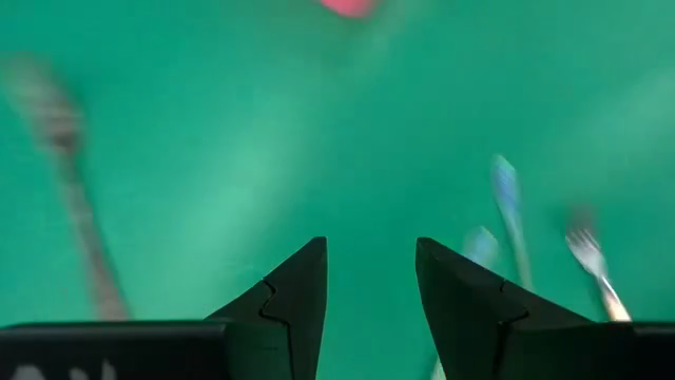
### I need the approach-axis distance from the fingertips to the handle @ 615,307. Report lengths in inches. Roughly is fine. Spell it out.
Six inches

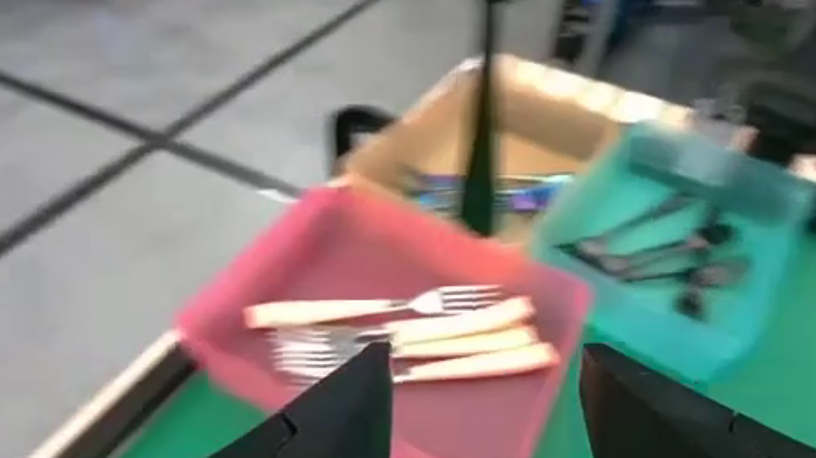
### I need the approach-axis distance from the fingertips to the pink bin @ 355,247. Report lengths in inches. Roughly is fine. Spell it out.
Sixteen inches

